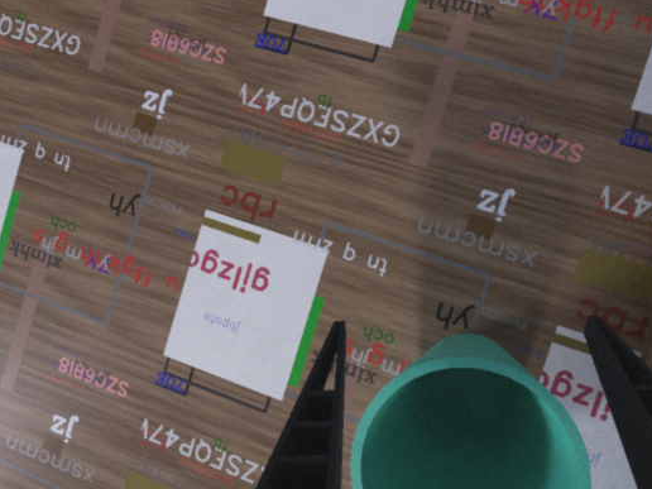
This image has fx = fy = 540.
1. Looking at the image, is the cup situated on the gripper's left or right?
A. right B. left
A
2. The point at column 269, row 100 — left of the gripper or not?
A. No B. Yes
B
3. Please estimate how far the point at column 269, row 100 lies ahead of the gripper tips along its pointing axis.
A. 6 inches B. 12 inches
A
